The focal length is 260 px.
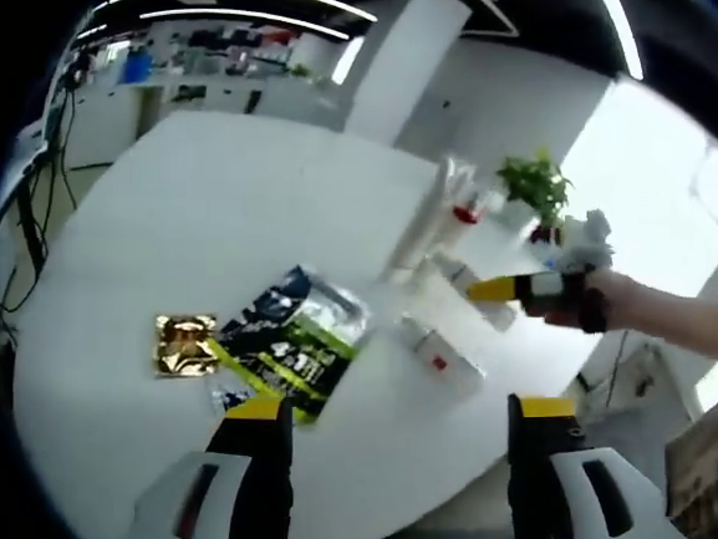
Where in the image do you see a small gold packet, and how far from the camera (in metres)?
(187, 345), 0.188 metres

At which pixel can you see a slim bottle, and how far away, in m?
[456,273], 0.275 m

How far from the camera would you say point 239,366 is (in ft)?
0.641

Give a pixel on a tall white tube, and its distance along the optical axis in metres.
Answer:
(431, 215), 0.292 metres

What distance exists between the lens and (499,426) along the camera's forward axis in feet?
0.753

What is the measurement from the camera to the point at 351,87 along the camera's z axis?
2305 mm

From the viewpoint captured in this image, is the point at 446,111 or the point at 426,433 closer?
the point at 426,433

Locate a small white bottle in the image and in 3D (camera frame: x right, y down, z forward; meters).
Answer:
(442, 359), at (0.087, 0.095, 0.259)

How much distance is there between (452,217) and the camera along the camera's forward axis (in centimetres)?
31.5

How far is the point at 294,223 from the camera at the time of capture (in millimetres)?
384

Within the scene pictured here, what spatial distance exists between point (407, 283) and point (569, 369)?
372 mm

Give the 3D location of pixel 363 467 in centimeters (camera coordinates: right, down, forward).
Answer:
(-0.1, 15.5, 16.6)

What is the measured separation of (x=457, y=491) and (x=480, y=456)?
51 mm

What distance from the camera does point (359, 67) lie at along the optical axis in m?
2.196

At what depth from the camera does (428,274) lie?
0.366 metres

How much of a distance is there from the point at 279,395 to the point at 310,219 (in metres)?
0.281

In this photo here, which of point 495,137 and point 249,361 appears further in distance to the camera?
point 495,137

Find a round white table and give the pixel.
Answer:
(154, 227)

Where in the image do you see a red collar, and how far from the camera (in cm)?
(466, 215), 31.0 cm

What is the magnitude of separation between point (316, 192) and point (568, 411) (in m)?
0.496

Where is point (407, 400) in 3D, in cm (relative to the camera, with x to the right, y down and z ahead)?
(4.4, 12.5, 22.9)

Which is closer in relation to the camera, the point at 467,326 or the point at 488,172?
the point at 467,326

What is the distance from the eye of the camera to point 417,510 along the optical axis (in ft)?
0.465
